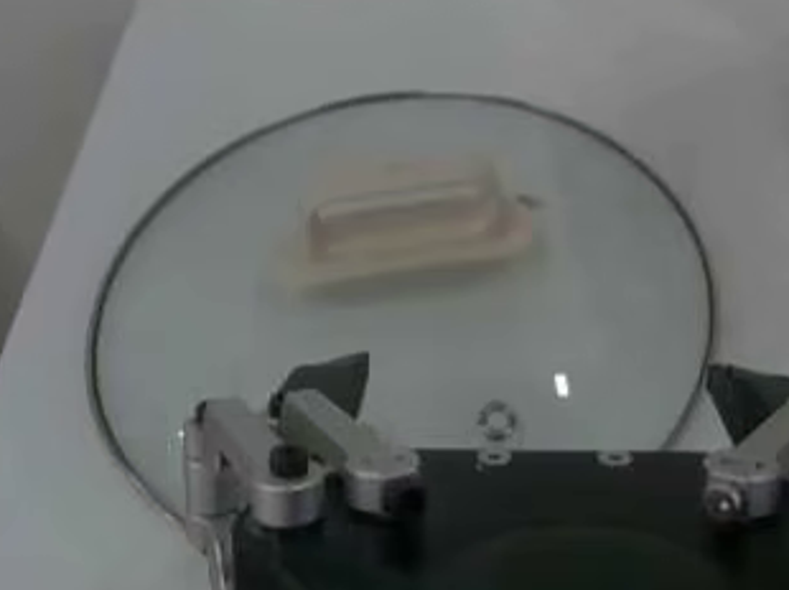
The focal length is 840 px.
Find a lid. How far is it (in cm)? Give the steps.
Pixel: (426, 230)
Edges: (92, 329), (700, 247)
Size in the image = √((700 − 92)² + (329 − 247)²) = 614 px
True size ≈ 27.7 cm
Depth = focal length × true size / size in the image = 840 × 27.7 / 614 = 37.9 cm
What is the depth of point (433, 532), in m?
0.139
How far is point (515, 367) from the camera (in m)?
0.344
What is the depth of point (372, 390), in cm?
33.9
